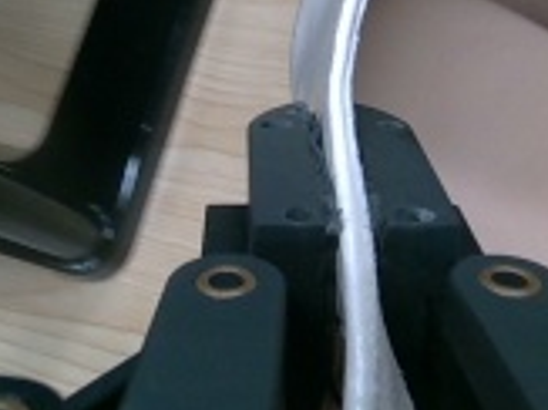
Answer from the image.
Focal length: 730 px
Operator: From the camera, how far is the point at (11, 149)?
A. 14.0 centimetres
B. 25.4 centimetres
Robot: B. 25.4 centimetres
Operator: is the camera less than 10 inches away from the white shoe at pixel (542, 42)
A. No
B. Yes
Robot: B. Yes
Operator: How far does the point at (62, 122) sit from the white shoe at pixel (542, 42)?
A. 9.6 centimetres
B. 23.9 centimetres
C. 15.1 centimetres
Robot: C. 15.1 centimetres
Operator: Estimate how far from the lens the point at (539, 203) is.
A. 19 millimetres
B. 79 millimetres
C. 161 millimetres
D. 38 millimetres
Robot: C. 161 millimetres
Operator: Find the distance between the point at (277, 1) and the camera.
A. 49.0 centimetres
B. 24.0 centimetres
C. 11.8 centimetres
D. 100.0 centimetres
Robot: B. 24.0 centimetres
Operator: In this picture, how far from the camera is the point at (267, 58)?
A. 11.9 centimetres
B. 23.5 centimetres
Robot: B. 23.5 centimetres
